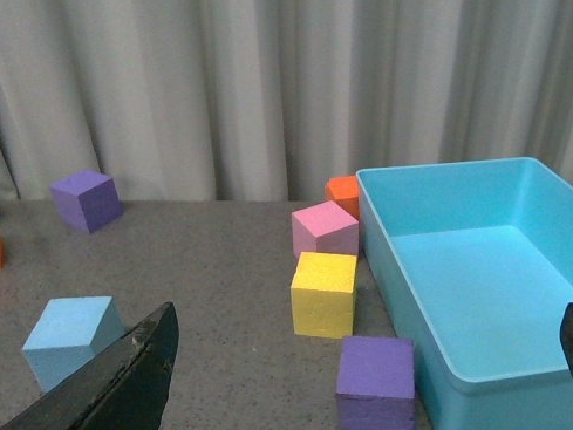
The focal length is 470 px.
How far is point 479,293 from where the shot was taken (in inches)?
19.56

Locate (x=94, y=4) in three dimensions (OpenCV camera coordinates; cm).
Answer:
(-24.0, -26.5, 59.7)

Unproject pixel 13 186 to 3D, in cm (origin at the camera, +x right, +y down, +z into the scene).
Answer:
(-41.8, -4.3, 74.5)

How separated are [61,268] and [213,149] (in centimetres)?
26.0

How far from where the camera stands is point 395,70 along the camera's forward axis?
656mm

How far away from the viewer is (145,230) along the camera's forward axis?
25.65 inches

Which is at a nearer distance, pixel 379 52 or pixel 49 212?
pixel 379 52

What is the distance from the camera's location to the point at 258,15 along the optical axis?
57.4cm

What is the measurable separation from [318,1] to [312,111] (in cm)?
14.9

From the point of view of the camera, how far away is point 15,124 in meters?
0.658

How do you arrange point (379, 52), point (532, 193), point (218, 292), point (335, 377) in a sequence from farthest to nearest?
point (379, 52) → point (532, 193) → point (218, 292) → point (335, 377)

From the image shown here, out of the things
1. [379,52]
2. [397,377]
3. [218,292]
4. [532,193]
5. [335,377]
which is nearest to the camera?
[397,377]

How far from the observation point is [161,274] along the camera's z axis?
22.14 inches

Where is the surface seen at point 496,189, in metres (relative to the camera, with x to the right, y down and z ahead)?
(0.272, -0.033, 0.585)

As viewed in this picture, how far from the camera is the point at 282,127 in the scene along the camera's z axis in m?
0.667

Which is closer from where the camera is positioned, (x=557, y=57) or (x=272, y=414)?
(x=272, y=414)

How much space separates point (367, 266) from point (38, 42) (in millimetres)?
495

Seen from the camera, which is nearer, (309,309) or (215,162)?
(309,309)

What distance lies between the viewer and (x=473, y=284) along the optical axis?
0.511 m

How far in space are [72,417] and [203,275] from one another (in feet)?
1.615

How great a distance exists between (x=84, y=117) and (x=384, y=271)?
0.480m

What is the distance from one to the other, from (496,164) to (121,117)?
0.511 meters

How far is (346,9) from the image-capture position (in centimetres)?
57.7
